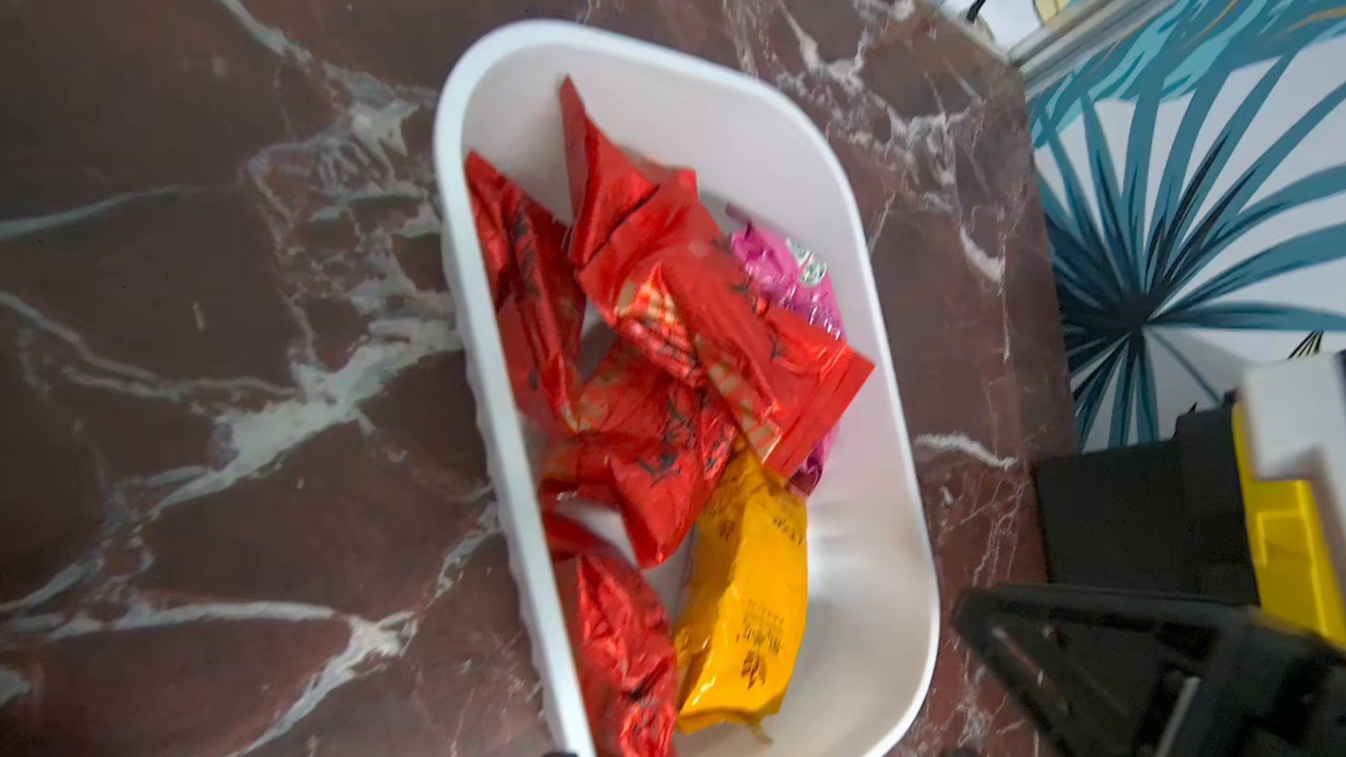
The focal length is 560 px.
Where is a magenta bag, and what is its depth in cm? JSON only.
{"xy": [788, 272], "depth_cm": 22.1}
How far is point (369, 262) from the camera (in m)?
0.18
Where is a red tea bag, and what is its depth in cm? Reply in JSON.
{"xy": [645, 455], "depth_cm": 19.3}
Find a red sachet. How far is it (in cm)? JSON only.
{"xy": [535, 290], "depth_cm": 17.1}
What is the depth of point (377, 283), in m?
0.18
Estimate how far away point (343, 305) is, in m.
0.18
